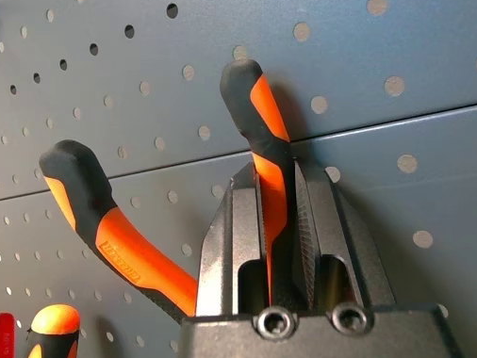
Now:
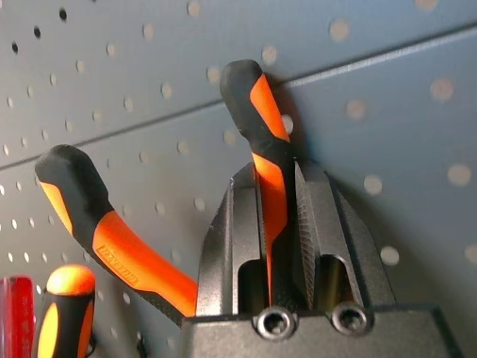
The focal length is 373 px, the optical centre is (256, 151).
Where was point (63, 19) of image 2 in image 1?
[63, 68]
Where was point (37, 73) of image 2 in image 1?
[34, 116]
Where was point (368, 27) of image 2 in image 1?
[344, 105]
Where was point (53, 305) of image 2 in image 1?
[37, 345]
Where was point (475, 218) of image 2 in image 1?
[436, 277]
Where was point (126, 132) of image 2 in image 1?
[119, 177]
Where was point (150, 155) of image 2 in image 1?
[141, 201]
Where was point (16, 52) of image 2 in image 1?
[14, 93]
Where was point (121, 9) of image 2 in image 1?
[120, 66]
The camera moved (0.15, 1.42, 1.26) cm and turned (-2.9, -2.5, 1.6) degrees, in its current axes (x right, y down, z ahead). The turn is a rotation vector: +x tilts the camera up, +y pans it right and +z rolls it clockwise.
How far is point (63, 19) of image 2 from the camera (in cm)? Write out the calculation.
In image 1: (63, 68)
Lens distortion: small
Without the rotation = (63, 68) rotated by (2.9, 2.5, -1.6) degrees = (79, 55)
Shift in y = 55 − 19 = 36 px
Pixels from centre = 55 − 151 = -96 px
Depth = (focal length × move down − pixels from centre × move ahead) / shift = (373 × 1.42 − (-96) × 1.26) / 36 = (529.66 − (-120.96)) / 36 = 650.62 / 36 = 18.1 cm
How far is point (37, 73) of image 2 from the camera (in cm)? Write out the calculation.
In image 1: (34, 116)
Lens distortion: small
Without the rotation = (34, 116) rotated by (2.9, 2.5, -1.6) degrees = (53, 104)
Shift in y = 104 − 73 = 31 px
Pixels from centre = 104 − 151 = -47 px
Depth = (focal length × move down − pixels from centre × move ahead) / shift = (373 × 1.42 − (-47) × 1.26) / 31 = (529.66 − (-59.22)) / 31 = 588.88 / 31 = 19.0 cm
